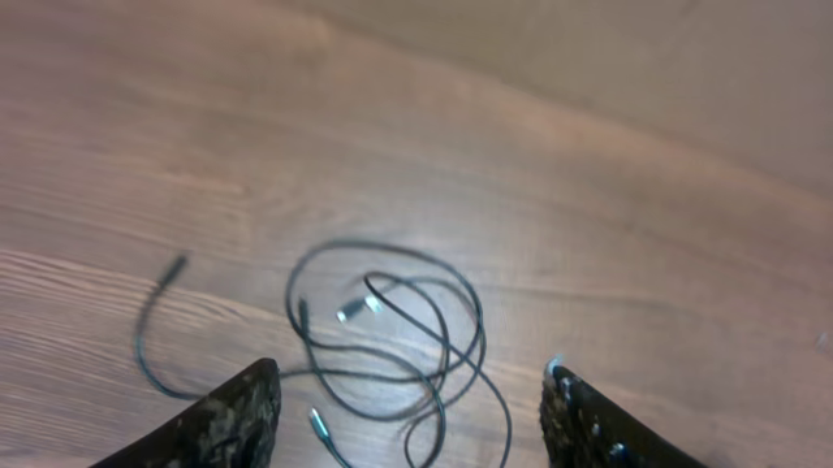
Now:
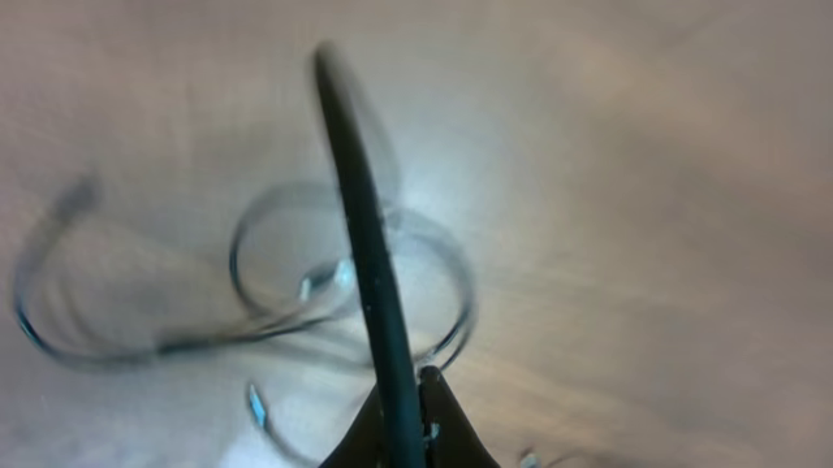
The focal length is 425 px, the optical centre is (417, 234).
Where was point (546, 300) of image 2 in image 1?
[548, 310]
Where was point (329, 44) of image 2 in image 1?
[343, 139]
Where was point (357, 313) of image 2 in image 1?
[391, 336]
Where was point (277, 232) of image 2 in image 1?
[320, 278]
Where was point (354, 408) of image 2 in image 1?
[401, 423]
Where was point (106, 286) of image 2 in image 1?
[192, 335]
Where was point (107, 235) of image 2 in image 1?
[192, 295]
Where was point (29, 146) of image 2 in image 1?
[138, 236]
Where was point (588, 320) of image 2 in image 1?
[590, 323]
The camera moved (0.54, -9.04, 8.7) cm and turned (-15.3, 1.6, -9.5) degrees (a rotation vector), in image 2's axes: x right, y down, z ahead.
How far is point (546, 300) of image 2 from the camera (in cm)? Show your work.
Match in image 1: (548, 310)
Lens distortion: small
Without the rotation = (548, 310) rotated by (15.3, -1.6, 9.5) degrees = (528, 215)
Disparity in y = 215 - 300 = -85 px
Pixels from centre = 215 - 234 = -19 px
Depth = (focal length * move down - pixels from centre * move ahead) / disparity = (425 * (-9.04) - (-19) * 8.7) / (-85) = (-3842 - (-165.3)) / (-85) = -3676.7 / (-85) = 43.3 cm
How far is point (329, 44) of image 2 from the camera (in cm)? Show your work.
Match in image 1: (343, 139)
Lens distortion: small
Without the rotation = (343, 139) rotated by (15.3, -1.6, 9.5) degrees = (351, -5)
Disparity in y = -5 - 44 = -49 px
Pixels from centre = -5 - 234 = -239 px
Depth = (focal length * move down - pixels from centre * move ahead) / disparity = (425 * (-9.04) - (-239) * 8.7) / (-49) = (-3842 - (-2079.3)) / (-49) = -1762.7 / (-49) = 36.0 cm
